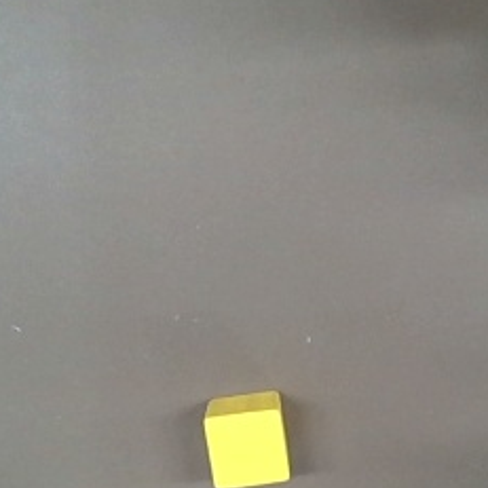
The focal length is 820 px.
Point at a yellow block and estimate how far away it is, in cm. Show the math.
Position in the image: (244, 425)
Endpoints: (207, 446), (284, 435)
Apparent span = √((284 - 207)² + (446 - 435)²) = 78 px
Real span ≈ 5.0 cm
Distance = focal length × real span / apparent span = 820 × 5.0 / 78 = 52.6 cm
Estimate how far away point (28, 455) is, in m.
0.576
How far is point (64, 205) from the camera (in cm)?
54.6
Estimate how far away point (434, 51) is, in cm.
52.8
